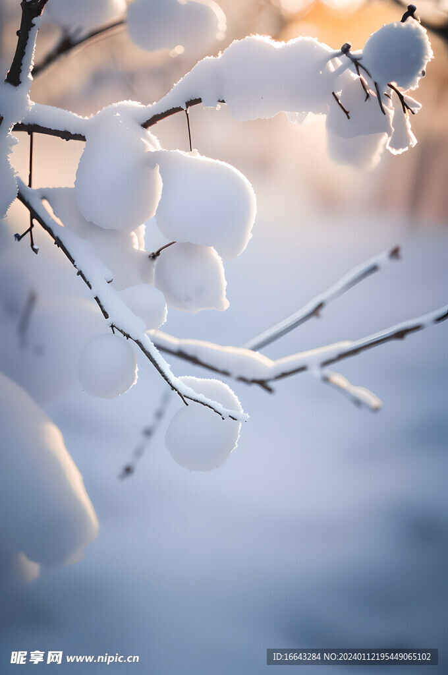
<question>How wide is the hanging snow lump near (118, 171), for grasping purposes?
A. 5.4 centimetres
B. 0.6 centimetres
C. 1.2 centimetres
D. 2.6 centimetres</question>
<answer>A.</answer>
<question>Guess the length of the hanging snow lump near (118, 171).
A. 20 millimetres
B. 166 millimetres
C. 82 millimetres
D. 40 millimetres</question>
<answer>C.</answer>
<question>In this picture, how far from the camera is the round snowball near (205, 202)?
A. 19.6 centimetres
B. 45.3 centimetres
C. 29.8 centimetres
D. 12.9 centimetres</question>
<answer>C.</answer>
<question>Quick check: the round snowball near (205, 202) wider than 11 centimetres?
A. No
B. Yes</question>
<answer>A.</answer>
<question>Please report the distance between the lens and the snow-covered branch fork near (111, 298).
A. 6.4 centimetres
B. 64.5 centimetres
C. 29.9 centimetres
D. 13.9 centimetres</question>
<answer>C.</answer>
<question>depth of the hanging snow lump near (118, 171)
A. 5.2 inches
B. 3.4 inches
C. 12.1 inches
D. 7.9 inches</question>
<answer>C.</answer>
